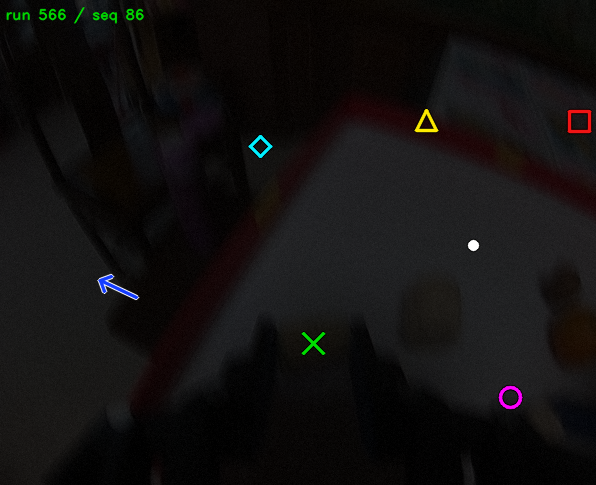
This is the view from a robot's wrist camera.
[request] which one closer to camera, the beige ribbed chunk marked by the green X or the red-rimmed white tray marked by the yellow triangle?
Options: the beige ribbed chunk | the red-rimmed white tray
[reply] the beige ribbed chunk
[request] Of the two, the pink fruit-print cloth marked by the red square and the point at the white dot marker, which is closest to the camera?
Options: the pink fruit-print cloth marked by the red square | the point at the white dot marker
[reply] the point at the white dot marker
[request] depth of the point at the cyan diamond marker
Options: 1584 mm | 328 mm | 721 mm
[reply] 1584 mm
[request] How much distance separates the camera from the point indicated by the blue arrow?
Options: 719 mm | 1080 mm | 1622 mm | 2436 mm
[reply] 1080 mm
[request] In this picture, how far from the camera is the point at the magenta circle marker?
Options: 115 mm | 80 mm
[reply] 115 mm
